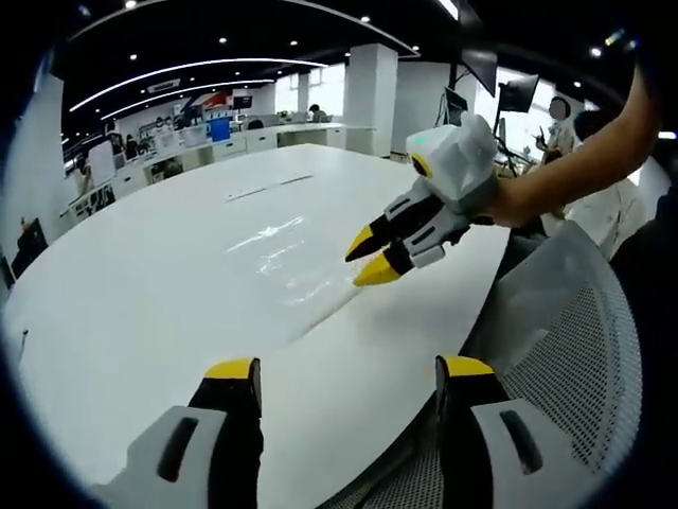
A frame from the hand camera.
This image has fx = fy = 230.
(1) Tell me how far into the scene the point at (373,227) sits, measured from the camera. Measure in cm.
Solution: 25.1 centimeters.
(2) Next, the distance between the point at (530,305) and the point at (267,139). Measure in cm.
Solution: 281.8 centimeters.
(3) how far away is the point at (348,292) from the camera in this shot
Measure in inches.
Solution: 11.2 inches.
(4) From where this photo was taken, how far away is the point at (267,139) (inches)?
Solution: 91.3 inches.
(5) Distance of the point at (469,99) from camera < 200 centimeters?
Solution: No.
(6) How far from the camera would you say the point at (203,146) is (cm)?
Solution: 187.1 centimeters.
